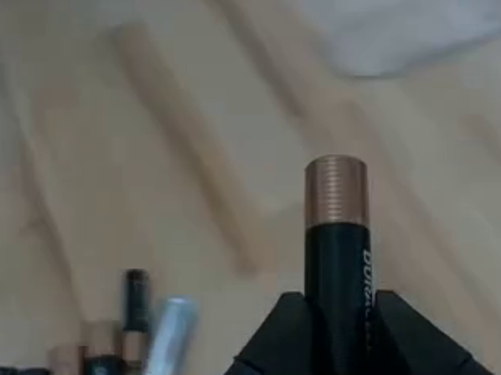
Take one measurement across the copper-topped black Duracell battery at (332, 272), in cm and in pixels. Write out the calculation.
True span ≈ 1.3 cm
Edges: (305, 272), (371, 272)
Span in pixels = 371 - 305 = 66 px
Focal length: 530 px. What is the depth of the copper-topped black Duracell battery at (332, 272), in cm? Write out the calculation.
Depth = focal length · true span / span in pixels = 530 · 1.3 / 66 = 10.4 cm
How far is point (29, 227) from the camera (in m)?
0.258
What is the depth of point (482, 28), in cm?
33.3
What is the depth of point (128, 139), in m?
0.287
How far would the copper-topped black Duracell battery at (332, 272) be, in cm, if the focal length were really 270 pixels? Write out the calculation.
Depth = focal length · true span / span in pixels = 270 · 1.3 / 66 = 5.3 cm
